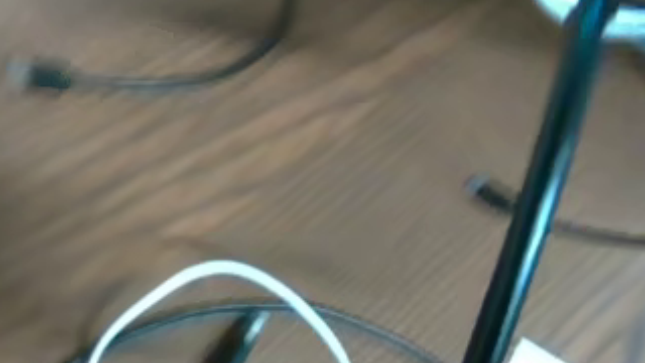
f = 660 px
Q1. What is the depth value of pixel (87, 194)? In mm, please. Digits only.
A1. 296

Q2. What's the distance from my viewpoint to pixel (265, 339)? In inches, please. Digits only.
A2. 11.8

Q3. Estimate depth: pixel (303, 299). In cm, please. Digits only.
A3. 31.6

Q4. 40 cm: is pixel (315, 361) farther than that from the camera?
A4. Nope.

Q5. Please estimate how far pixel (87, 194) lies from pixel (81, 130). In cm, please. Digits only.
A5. 3.4

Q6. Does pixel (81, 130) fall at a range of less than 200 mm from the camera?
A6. Nope.

